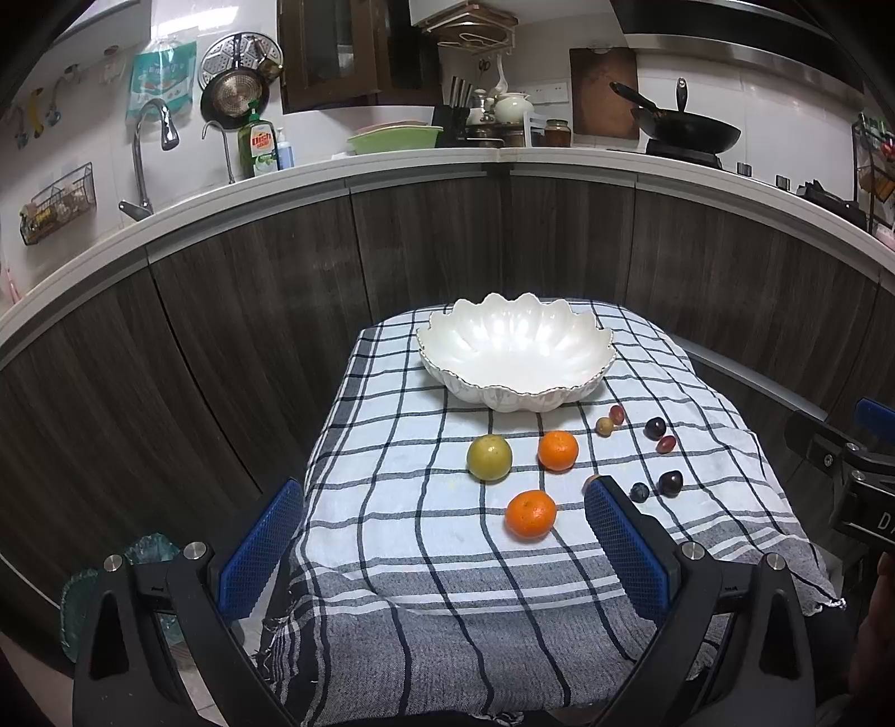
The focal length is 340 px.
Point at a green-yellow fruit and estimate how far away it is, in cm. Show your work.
Pixel: (490, 457)
Edges: (489, 434), (489, 482)
Apparent size = 482 − 434 = 48 px
Real size ≈ 5.0 cm
Distance = focal length × real size / apparent size = 340 × 5.0 / 48 = 35.4 cm
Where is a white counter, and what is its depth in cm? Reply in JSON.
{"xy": [391, 160], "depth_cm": 58.3}
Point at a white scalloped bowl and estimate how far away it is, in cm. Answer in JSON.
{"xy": [515, 358], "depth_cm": 53.3}
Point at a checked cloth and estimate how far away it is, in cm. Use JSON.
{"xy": [420, 560], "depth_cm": 28.0}
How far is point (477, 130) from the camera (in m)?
1.126
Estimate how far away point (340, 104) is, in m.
0.896
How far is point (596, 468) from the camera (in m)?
0.345
